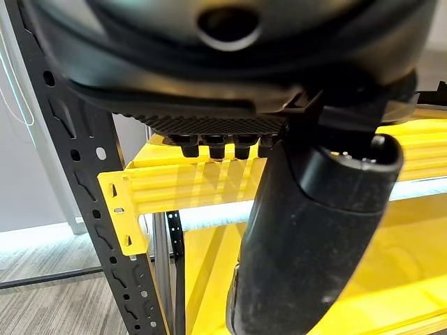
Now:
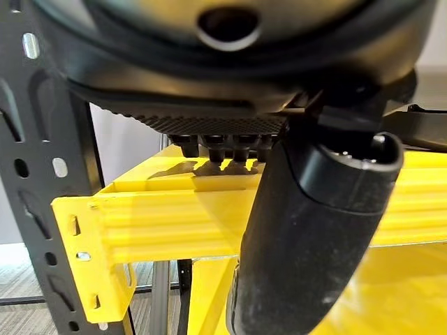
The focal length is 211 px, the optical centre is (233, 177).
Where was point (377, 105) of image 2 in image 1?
on the gripper
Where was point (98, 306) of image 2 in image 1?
[129, 244]
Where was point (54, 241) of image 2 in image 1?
[98, 202]
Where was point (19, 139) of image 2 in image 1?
[73, 137]
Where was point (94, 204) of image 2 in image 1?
[125, 175]
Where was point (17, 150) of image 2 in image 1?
[72, 143]
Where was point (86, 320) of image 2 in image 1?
[122, 254]
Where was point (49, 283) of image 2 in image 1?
[96, 231]
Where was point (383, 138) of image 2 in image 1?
on the gripper
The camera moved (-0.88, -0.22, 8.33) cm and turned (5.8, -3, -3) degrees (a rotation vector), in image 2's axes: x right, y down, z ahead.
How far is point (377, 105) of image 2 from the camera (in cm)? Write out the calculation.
Match in image 1: it moves with the camera, so can't triangulate
Depth by eye ≈ 5.2 cm
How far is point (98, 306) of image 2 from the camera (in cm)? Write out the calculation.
Match in image 1: (129, 244)
Lens distortion: small
Without the rotation = (129, 244) rotated by (-5.8, 3, 3) degrees = (135, 261)
Shift in y = 261 − 306 = -45 px
Pixels from centre = 261 − 177 = 84 px
Depth = (focal length × move down − pixels from centre × move ahead) / shift = (211 × (-0.22) − 84 × 8.33) / (-45) = (-46.42 − 699.72) / (-45) = -746.14 / (-45) = 16.6 cm
